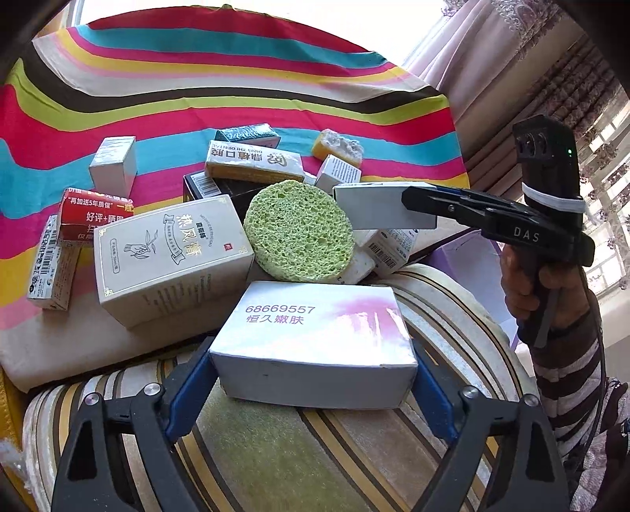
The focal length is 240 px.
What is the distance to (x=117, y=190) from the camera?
0.494 ft

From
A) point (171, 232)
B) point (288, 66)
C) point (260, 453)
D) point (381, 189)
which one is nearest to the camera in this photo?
point (260, 453)

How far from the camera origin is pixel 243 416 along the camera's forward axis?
107mm

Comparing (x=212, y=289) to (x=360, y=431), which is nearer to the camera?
(x=360, y=431)

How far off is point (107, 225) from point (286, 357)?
12.8 centimetres

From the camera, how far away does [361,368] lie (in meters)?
0.091

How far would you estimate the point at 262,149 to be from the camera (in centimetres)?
17.6

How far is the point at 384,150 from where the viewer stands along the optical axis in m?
0.398

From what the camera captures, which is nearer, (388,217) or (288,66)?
(388,217)

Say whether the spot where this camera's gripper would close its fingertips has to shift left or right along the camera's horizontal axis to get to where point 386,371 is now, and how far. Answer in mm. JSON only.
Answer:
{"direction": "right", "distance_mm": 32}

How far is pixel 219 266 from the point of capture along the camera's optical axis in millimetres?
128

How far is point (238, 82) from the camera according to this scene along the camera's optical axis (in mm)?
333

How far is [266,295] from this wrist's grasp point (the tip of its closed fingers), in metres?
0.033

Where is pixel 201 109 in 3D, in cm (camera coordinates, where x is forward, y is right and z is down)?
(25.5, -15.2, -22.5)

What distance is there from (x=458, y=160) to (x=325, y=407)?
60.2cm

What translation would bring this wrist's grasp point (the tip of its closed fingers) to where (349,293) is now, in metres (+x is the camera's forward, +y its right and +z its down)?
(0.003, 0.022, -0.023)

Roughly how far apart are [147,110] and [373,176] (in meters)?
0.342

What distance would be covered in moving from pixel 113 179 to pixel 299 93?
407 mm

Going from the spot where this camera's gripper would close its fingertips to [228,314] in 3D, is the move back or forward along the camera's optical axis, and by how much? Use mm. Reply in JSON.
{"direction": "forward", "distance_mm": 39}

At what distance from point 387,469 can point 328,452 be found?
0.034 m

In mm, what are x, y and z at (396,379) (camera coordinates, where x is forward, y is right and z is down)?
(93, 37, 46)

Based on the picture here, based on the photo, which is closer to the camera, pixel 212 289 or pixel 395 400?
pixel 395 400

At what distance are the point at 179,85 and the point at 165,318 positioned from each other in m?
0.384

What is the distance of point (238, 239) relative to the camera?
13.8 centimetres

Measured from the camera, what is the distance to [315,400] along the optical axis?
0.104 m

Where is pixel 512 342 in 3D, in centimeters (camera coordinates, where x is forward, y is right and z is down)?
(34.6, 40.4, 14.1)

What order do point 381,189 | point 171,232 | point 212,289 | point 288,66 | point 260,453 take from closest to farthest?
point 260,453, point 171,232, point 212,289, point 381,189, point 288,66
